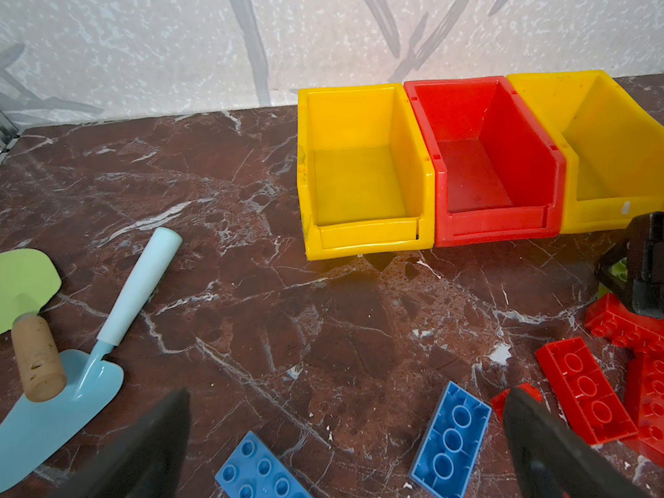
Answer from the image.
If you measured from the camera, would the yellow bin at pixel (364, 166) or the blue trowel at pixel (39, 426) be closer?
Should be the blue trowel.
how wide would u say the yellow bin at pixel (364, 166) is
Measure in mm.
119 mm or so.
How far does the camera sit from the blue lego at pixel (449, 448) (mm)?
That's 217 mm.
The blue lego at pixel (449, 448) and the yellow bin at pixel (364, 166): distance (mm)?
Just about 280 mm.
